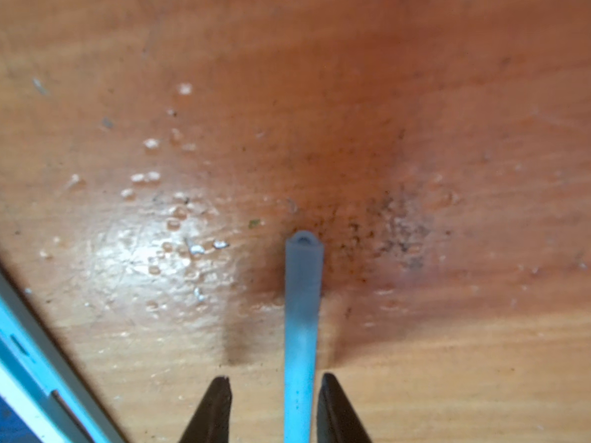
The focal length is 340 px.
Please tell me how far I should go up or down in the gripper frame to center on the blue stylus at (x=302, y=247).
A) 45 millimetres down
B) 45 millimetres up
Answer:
B) 45 millimetres up
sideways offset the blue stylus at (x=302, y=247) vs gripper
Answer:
6 millimetres right.
